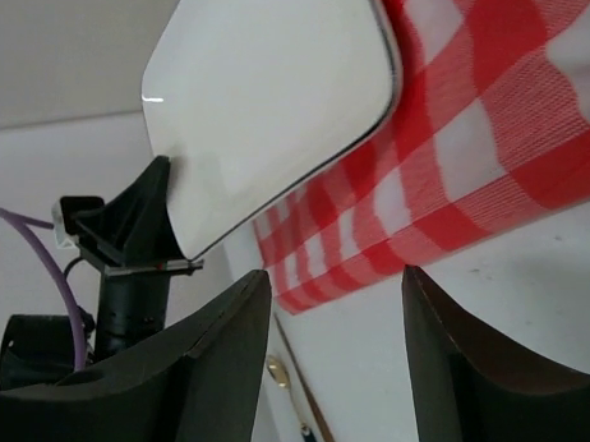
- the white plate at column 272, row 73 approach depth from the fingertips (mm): 146
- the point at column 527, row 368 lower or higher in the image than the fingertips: lower
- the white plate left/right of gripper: left
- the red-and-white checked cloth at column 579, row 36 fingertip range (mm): 90
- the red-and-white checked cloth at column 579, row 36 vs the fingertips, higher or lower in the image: higher
